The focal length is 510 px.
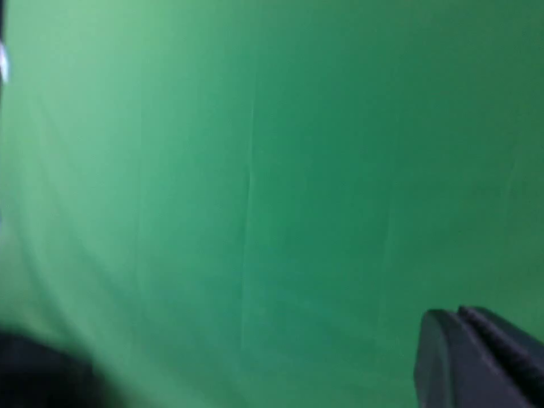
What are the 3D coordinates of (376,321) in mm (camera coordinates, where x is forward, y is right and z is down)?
(629, 128, 144)

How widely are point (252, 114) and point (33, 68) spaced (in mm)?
417

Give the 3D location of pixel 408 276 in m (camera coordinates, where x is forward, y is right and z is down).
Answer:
(0.611, 0.163, 0.086)

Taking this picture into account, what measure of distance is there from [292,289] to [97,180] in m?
0.357

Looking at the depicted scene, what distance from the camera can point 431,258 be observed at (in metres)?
0.600

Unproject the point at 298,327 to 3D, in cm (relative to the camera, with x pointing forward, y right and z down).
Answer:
(66.9, 3.5, 16.1)

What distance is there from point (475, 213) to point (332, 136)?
7.47 inches

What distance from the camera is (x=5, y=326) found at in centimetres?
89.6

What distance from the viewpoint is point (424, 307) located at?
23.85 inches

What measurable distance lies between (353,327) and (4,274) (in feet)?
2.032

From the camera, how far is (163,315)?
753 millimetres

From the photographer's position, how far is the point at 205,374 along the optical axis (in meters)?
0.729

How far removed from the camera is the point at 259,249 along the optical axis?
27.04 inches

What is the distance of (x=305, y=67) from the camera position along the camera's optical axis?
0.653 metres

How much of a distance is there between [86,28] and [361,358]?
2.070ft

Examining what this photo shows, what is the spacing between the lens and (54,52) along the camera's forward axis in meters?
0.832

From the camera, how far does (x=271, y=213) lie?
678mm

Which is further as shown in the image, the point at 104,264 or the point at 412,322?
the point at 104,264

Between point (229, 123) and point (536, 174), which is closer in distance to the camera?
point (536, 174)

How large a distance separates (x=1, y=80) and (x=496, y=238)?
813 mm
